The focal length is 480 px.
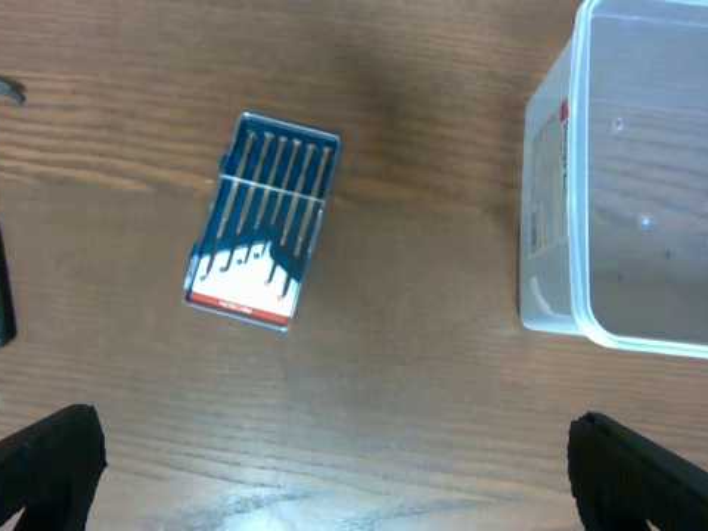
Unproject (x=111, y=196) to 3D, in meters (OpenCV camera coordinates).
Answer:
(-0.161, -0.045, 0.311)

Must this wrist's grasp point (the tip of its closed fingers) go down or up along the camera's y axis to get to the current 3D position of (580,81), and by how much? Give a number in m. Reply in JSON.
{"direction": "up", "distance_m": 0.124}

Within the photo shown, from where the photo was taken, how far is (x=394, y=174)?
0.33 metres

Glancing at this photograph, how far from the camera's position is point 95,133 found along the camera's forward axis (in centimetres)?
31.8

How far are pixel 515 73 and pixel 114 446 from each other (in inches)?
14.35

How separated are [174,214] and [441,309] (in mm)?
185

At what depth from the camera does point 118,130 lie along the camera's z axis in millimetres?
319

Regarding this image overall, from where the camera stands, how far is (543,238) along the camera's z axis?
268 millimetres

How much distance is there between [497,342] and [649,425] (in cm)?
10.9

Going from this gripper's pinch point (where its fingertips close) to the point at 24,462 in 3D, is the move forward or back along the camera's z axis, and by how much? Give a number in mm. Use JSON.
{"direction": "back", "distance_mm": 24}

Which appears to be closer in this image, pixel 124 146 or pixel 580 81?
pixel 580 81

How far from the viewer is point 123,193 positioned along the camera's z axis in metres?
0.31

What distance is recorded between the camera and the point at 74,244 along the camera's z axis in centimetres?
30.4

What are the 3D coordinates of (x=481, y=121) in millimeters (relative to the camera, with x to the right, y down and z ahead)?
(89, -100, 336)

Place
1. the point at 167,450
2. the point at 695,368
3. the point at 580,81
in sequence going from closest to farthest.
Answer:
the point at 580,81
the point at 167,450
the point at 695,368

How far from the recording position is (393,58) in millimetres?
340

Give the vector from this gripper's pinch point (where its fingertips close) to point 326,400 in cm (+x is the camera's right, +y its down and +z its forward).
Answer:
(-1.3, 5.0, 20.3)

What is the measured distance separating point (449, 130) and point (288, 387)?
0.666ft

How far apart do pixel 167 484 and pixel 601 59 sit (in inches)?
16.04

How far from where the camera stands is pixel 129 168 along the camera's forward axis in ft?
1.03

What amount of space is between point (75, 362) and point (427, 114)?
282 millimetres

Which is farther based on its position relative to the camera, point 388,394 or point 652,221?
point 652,221

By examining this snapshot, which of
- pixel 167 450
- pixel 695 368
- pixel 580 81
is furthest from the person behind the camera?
pixel 695 368

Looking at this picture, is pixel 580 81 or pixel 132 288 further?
pixel 132 288

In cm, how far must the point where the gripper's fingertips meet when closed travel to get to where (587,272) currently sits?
17.0

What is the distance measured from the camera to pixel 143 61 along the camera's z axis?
0.33 m

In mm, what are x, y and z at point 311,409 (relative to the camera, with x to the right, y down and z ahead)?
(-26, 89, 297)
